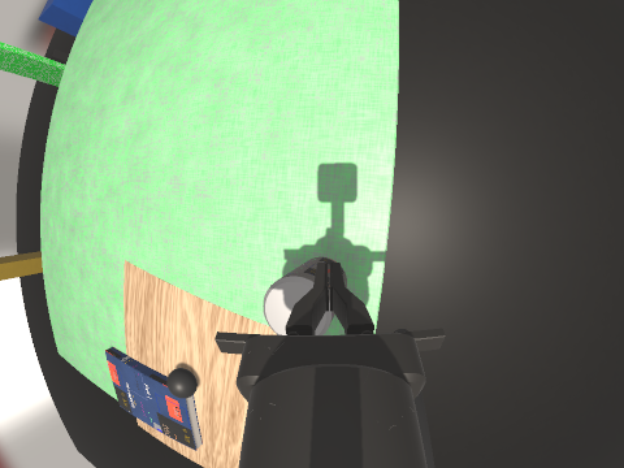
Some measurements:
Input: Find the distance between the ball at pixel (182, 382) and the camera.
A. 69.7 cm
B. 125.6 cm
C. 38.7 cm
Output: C
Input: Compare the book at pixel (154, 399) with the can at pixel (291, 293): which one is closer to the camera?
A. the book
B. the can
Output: B
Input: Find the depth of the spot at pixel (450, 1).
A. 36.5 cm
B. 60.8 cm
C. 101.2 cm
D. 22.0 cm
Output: C
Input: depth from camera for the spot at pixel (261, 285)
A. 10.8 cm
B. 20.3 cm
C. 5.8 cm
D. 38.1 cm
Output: D
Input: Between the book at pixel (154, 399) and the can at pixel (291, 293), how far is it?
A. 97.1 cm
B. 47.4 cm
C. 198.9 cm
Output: B
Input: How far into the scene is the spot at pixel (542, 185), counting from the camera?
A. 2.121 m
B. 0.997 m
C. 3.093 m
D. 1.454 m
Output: B
